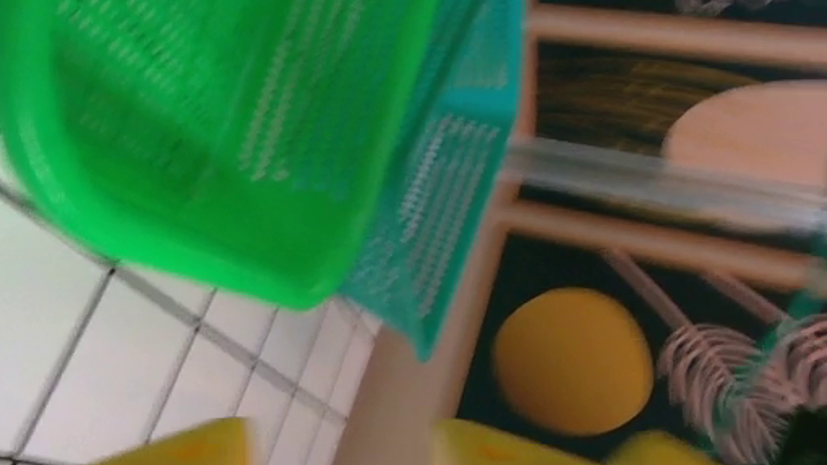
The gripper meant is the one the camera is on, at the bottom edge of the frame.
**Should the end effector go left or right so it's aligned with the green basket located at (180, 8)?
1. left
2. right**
1.

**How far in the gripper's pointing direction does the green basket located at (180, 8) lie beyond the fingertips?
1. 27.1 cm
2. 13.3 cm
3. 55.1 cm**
1.

